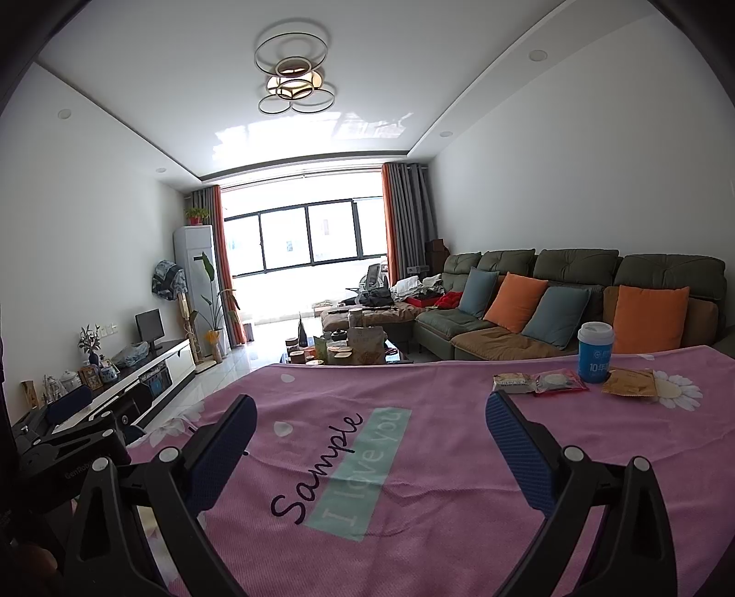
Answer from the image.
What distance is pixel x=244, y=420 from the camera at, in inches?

3.7 inches

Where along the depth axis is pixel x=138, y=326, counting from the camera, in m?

1.913 metres

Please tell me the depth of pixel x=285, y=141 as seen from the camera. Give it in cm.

251.4 centimetres

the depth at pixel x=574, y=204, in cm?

138.9 centimetres

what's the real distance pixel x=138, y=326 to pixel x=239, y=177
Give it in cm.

227.6 centimetres

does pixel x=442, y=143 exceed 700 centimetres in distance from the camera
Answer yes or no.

no

